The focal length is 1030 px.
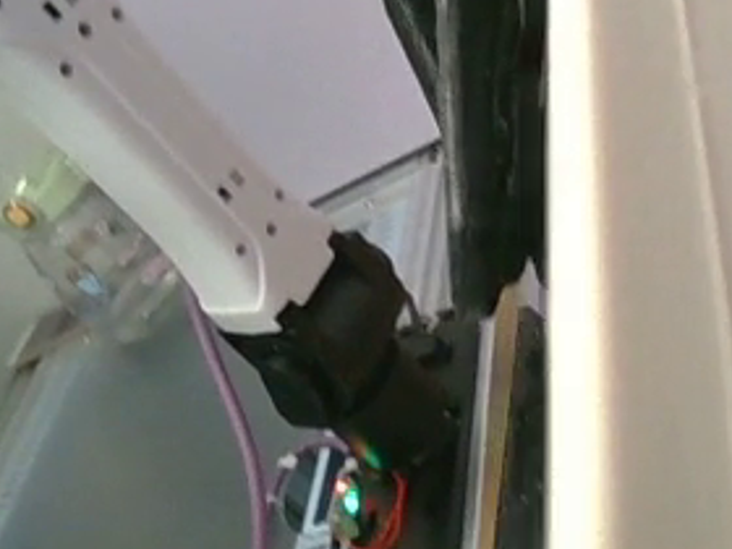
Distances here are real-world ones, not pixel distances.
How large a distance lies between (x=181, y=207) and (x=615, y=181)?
0.441m

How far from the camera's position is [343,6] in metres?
0.770

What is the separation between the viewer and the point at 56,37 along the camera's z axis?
0.421 meters

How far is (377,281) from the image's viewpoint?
533mm

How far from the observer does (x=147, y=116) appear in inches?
17.68

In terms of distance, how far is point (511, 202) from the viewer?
0.259ft

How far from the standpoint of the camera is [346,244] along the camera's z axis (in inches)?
20.80

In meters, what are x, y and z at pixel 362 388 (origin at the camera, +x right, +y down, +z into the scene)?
(-0.001, 0.060, 0.543)

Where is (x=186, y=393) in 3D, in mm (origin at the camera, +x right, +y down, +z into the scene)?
(-138, 93, 821)

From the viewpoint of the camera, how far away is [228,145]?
47.9 centimetres

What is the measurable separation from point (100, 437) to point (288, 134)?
293 millimetres

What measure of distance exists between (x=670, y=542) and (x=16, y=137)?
0.950 meters

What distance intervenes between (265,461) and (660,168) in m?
0.675

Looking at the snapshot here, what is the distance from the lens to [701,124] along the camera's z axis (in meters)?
0.038

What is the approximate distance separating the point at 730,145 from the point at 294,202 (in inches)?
18.50

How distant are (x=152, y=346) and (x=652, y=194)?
0.891 meters

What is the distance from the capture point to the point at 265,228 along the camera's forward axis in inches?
19.35

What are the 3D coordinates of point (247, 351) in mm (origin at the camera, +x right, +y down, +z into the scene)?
(-58, 39, 522)
